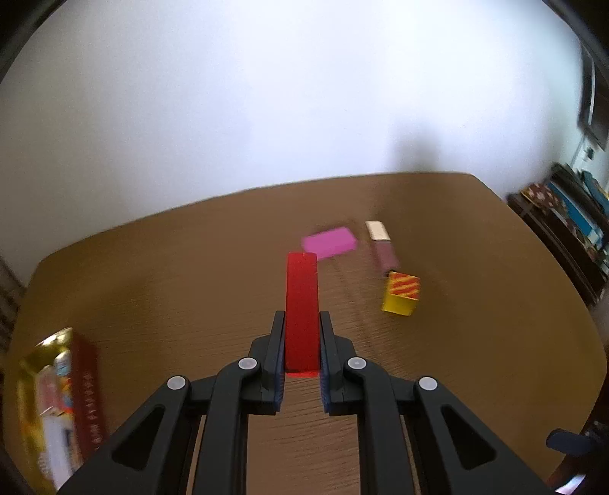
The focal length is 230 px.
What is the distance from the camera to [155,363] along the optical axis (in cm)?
22.2

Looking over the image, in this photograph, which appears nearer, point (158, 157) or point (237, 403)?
point (237, 403)

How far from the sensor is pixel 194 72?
242 millimetres

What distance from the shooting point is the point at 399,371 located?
21.3 cm

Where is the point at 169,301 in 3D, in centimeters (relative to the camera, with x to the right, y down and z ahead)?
(-18.7, 6.2, 28.4)

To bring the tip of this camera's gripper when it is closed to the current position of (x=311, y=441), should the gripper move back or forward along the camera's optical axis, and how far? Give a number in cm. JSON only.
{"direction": "forward", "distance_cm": 4.0}

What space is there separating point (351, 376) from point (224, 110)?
0.388 meters

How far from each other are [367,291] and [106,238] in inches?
20.80

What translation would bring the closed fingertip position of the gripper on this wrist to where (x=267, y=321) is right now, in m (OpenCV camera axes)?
(-0.043, 0.041, 0.133)

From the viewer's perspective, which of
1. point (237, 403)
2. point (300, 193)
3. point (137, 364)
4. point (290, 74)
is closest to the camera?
point (237, 403)

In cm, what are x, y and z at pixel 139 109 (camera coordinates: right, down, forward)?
(-26.1, -23.4, 24.7)

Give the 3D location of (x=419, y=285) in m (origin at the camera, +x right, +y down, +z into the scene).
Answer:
(0.155, 0.039, 0.288)

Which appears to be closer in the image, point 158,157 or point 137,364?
point 137,364

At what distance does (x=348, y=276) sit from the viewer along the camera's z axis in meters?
0.303

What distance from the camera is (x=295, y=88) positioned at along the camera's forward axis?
0.324 meters

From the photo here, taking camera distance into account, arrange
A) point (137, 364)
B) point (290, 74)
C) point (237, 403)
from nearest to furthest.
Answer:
1. point (237, 403)
2. point (137, 364)
3. point (290, 74)

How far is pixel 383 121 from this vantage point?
1.311 feet

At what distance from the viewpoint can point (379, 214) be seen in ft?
1.278

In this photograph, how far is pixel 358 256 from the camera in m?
0.325

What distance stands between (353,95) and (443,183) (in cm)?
29.7

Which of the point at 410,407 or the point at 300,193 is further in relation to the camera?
the point at 300,193

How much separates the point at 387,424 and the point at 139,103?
17.48 inches

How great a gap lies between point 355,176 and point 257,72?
0.979ft

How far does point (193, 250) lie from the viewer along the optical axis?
1.142 ft

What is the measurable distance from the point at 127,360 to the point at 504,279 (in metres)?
0.570

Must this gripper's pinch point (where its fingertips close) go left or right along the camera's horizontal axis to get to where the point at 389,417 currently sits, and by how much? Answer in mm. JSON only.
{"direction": "right", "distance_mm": 24}

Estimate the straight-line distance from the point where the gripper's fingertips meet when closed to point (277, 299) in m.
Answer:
0.158
